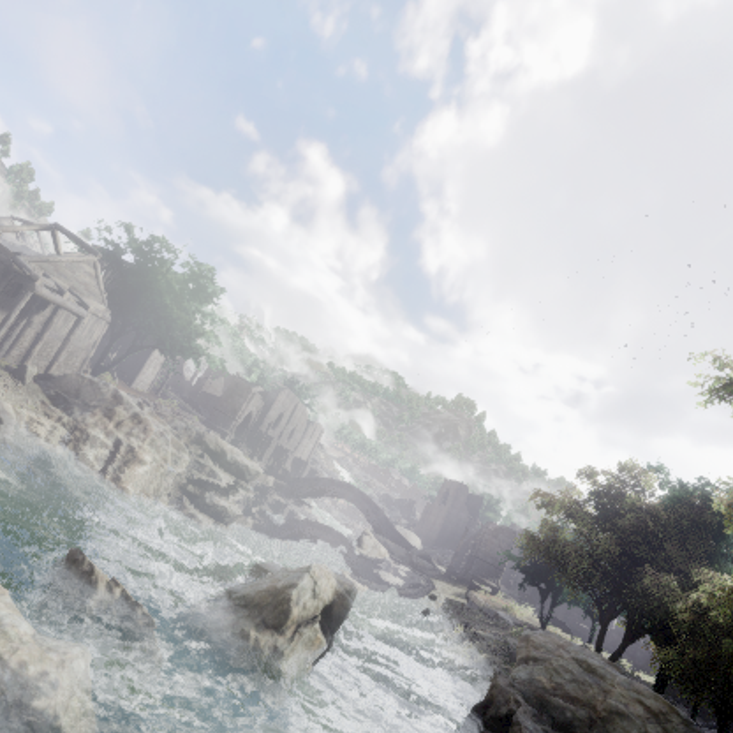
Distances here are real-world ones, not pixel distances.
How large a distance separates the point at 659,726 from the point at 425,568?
37496mm

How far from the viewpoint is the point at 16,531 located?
708 inches

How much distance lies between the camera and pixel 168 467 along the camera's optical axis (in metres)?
36.1

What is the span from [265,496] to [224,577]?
33.4 m

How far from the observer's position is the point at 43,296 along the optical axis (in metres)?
30.9

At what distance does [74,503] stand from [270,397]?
4954cm

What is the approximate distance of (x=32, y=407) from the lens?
29.1m

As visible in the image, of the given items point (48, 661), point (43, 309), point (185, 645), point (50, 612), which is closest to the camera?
point (48, 661)

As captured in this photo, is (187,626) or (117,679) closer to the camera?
(117,679)

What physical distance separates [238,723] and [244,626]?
213cm

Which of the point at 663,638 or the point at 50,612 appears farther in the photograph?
the point at 663,638

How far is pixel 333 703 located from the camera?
1883cm

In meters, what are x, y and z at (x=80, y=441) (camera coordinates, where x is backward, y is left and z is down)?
(-30.53, 15.42, 3.87)

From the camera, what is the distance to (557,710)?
1943 centimetres

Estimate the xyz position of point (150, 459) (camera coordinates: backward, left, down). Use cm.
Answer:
(-3310, 1255, 519)

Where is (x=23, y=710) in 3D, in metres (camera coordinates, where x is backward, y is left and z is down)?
(-9.29, 5.37, 5.31)

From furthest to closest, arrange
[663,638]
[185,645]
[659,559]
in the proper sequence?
[663,638] > [659,559] > [185,645]

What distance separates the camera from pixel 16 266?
102 ft

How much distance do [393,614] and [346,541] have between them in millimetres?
26441

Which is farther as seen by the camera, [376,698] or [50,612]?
[376,698]

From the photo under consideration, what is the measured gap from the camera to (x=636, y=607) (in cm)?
2978

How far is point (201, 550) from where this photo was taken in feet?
91.0

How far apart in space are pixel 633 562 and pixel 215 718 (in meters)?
21.8
